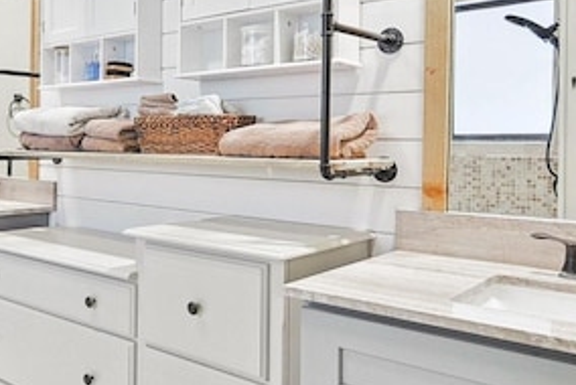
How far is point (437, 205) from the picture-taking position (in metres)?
1.76

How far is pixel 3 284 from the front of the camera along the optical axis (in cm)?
196

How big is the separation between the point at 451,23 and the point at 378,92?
25 cm

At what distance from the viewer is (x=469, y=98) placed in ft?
5.64

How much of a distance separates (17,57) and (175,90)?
100 cm

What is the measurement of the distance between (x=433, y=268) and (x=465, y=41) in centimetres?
58

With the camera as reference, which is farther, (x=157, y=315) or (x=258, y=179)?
(x=258, y=179)

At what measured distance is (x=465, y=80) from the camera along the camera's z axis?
172 centimetres

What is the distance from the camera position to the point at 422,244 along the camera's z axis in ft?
5.78

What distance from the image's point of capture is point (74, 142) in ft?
7.06

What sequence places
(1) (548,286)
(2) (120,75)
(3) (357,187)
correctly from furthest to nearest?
(2) (120,75), (3) (357,187), (1) (548,286)

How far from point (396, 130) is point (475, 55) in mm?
269

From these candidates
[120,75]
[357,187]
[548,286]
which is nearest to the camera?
[548,286]

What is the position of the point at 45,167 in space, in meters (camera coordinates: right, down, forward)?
(-1.03, -0.10, 2.57)

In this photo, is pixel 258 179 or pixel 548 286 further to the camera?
pixel 258 179

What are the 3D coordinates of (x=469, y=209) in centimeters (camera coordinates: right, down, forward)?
(43, 4, 173)

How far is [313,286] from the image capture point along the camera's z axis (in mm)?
1304

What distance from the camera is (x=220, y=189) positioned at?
2.11 meters

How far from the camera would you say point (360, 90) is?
6.10ft

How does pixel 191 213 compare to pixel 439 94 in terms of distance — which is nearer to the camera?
pixel 439 94

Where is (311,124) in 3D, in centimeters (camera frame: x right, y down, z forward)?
(5, -18, 168)

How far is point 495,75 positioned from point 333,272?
661mm

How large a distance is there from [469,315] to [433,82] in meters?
0.76
